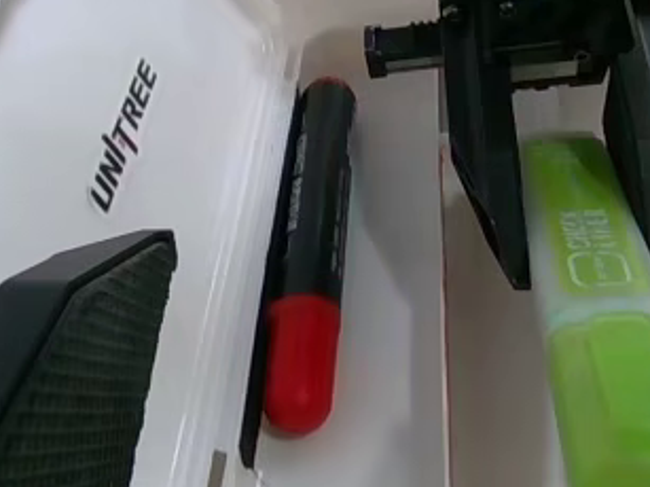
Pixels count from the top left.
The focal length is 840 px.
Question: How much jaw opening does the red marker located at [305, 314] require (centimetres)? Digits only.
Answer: 1.6

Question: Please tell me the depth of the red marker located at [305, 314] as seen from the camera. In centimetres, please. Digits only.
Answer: 21.5

